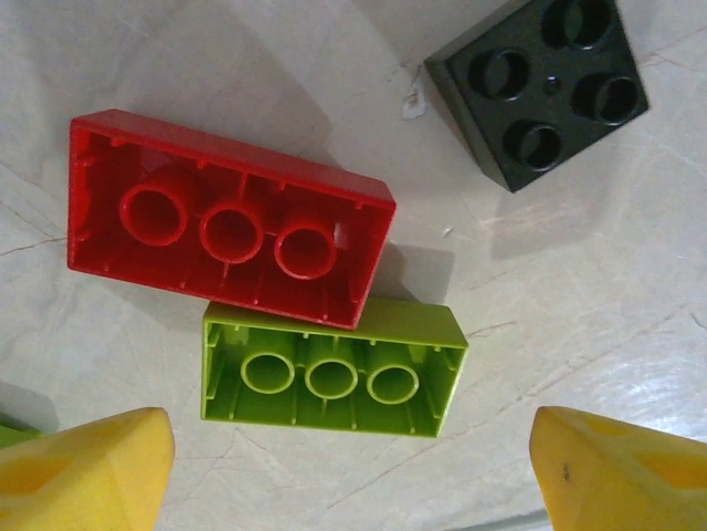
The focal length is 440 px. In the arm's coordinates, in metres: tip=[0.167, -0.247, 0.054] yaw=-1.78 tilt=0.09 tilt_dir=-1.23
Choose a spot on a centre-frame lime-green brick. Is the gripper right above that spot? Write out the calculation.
Centre-frame lime-green brick: at (331, 371)
Going straight down, the gripper lands at: (344, 376)
Gap right in the picture: about -0.003 m
Gap up in the picture: about -0.003 m
Picture right, in the arm's axes = (cos(yaw), sin(yaw)) = (cos(-1.78), sin(-1.78)) = (-0.208, -0.978)
Picture up, in the arm's axes = (-sin(yaw), cos(yaw)) = (0.978, -0.208)
Move = gap right * picture right + gap up * picture up = -0.003 * (-0.208, -0.978) + (-0.003) * (0.978, -0.208) = (-0.002, 0.004) m
New position = tip + move = (0.167, -0.247) + (-0.002, 0.004) = (0.165, -0.243) m
Length of the move = sqrt((-0.002)^2 + 0.004^2) = 0.004 m
Lined up (within 0.02 m)? 0.004 < 0.02, so yes
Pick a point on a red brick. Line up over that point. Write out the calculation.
Red brick: at (227, 221)
Going straight down, the gripper lands at: (344, 376)
Gap right in the picture: about -0.026 m
Gap up in the picture: about 0.040 m
Picture right, in the arm's axes = (cos(yaw), sin(yaw)) = (cos(-1.78), sin(-1.78)) = (-0.208, -0.978)
Picture up, in the arm's axes = (-sin(yaw), cos(yaw)) = (0.978, -0.208)
Move = gap right * picture right + gap up * picture up = -0.026 * (-0.208, -0.978) + 0.040 * (0.978, -0.208) = (0.045, 0.017) m
New position = tip + move = (0.167, -0.247) + (0.045, 0.017) = (0.212, -0.230) m
Length of the move = sqrt(0.045^2 + 0.017^2) = 0.048 m
Already lined up (within 0.02 m)? 0.048 >= 0.02, so no
